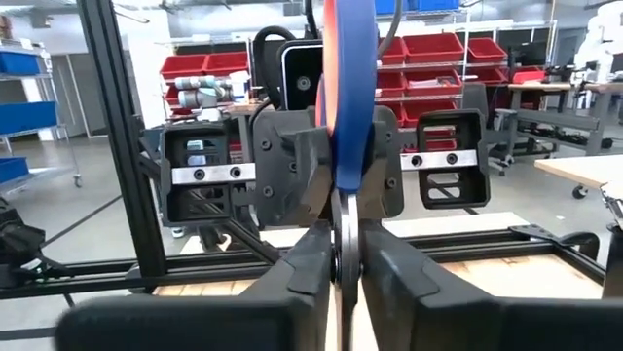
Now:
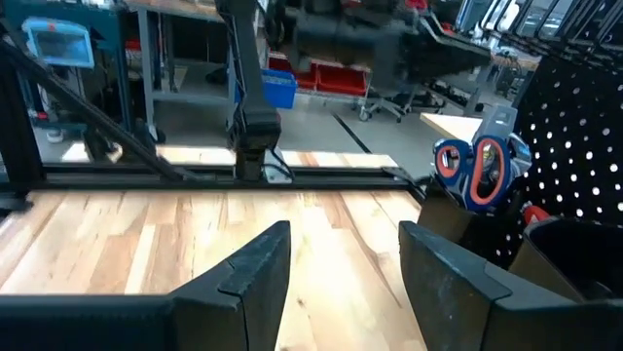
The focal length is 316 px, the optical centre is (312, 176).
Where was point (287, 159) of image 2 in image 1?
[395, 230]
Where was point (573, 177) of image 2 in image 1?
out of view
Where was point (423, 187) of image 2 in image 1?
[576, 247]
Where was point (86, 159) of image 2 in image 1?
[200, 250]
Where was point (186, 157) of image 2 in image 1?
[289, 239]
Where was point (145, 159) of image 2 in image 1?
[250, 245]
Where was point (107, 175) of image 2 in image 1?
[219, 265]
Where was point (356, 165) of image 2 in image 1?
[476, 228]
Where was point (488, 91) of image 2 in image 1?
[611, 124]
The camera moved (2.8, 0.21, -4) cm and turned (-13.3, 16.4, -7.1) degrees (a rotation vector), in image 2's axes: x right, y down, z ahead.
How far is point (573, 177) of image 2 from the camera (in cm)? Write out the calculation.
Match in image 1: out of view, so can't triangulate
Depth ≈ 32.2 cm
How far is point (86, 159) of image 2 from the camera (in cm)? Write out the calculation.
Match in image 1: (200, 250)
Lens distortion: small
Without the rotation = (200, 250) rotated by (13.3, -16.4, 7.1) degrees = (82, 158)
Parallax in x = 82 − 86 = -4 px, too small to triangulate
Depth ≈ 60.5 cm
